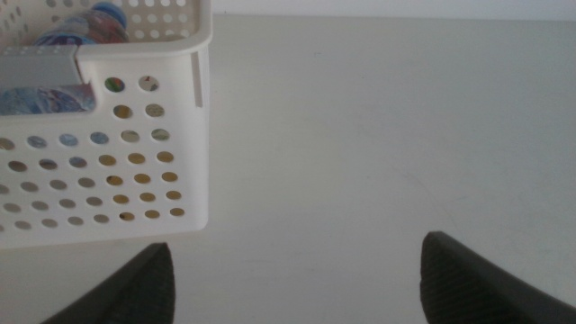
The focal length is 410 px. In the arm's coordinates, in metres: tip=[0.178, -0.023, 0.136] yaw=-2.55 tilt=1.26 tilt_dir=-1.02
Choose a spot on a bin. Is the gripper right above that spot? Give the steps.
Bin: pixel (135, 171)
Spot straight below the gripper: below the image
Error right in the image ≈ -0.087 m
Error up in the image ≈ 0.111 m
Image right, in the arm's axes = (cos(yaw), sin(yaw)) = (cos(-2.55), sin(-2.55)) = (-0.830, -0.558)
Image up, in the arm's axes = (-sin(yaw), cos(yaw)) = (0.558, -0.830)
Move = error right * image right + error up * image up = -0.087 * (-0.830, -0.558) + 0.111 * (0.558, -0.830) = (0.134, -0.044) m
Target = tip + move = (0.178, -0.023) + (0.134, -0.044) = (0.312, -0.067) m
Length of the move = sqrt(0.134^2 + (-0.044)^2) = 0.141 m
Lined up (within 0.02 m)? 0.141 >= 0.02, so no
